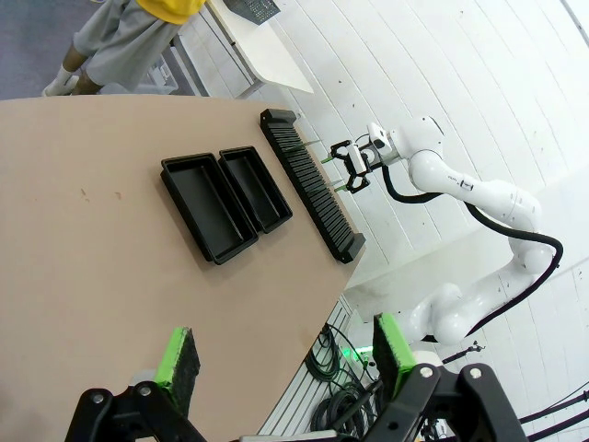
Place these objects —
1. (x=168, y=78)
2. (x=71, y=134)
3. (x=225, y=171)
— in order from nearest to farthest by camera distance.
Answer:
1. (x=71, y=134)
2. (x=225, y=171)
3. (x=168, y=78)

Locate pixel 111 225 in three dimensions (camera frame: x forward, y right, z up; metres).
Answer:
(0.405, -0.245, 0.001)

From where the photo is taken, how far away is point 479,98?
5.401ft

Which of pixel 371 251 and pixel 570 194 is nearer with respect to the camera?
pixel 570 194

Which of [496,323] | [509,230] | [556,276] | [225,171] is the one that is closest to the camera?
[225,171]

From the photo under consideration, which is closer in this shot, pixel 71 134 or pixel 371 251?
pixel 71 134

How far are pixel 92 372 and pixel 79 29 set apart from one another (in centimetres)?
226.0

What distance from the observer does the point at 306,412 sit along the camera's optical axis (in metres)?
0.758

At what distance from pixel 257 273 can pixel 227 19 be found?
1.020 meters

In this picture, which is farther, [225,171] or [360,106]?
[360,106]

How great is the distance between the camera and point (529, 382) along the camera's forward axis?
1852 millimetres

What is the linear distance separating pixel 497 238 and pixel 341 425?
153.4 centimetres

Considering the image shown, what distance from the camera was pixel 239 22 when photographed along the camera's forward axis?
1193mm

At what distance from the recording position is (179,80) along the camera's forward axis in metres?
2.246

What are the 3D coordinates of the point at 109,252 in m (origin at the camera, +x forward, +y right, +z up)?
(0.386, -0.238, -0.035)

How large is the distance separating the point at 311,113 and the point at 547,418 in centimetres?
304.9

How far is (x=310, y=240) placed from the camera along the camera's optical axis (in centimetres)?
85.0

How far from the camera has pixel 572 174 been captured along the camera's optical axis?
57.25 inches

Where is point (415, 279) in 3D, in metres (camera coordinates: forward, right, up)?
(2.025, 0.785, -0.346)

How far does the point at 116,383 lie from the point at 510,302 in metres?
0.951

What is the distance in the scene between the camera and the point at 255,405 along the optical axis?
1.527 ft

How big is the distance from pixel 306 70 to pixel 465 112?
104.9 cm

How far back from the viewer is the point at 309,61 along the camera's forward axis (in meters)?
2.003
